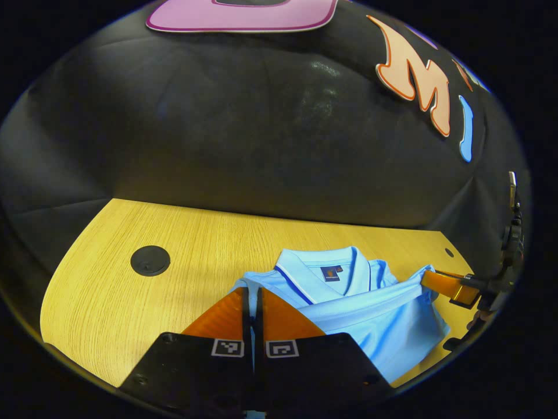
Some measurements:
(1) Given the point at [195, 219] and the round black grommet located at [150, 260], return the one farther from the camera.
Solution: the point at [195, 219]
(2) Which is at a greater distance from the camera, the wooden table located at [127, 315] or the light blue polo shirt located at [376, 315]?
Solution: the light blue polo shirt
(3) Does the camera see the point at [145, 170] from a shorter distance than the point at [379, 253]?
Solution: yes
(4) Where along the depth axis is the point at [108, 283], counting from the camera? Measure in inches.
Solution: 5.3 inches
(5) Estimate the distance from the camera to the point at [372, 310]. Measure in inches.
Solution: 7.2 inches
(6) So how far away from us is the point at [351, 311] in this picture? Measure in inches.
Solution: 7.1 inches
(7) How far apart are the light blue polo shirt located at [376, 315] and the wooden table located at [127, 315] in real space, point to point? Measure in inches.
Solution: 11.8 inches
